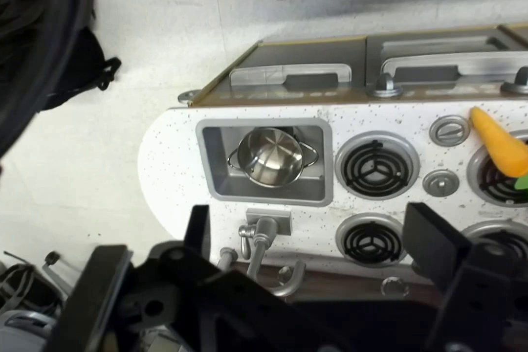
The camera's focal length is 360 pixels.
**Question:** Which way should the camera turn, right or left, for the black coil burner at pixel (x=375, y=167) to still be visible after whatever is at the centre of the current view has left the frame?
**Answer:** right

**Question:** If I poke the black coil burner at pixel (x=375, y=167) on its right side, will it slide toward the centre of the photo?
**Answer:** yes

